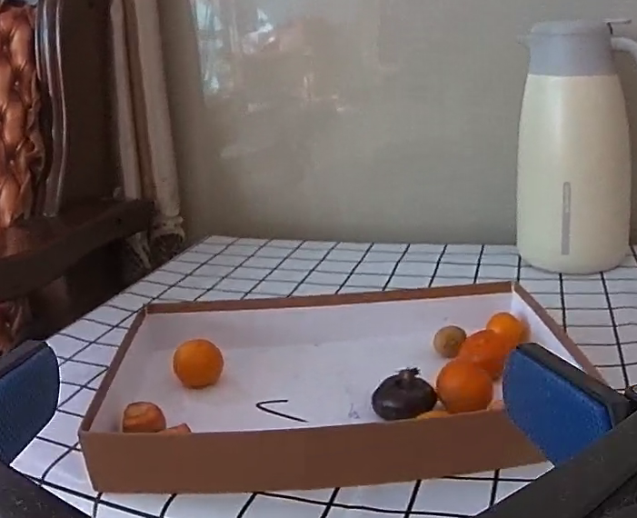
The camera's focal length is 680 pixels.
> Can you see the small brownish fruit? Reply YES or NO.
YES
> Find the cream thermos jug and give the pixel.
572,148
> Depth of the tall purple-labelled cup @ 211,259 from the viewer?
I don't see a tall purple-labelled cup.
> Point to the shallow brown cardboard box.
312,457
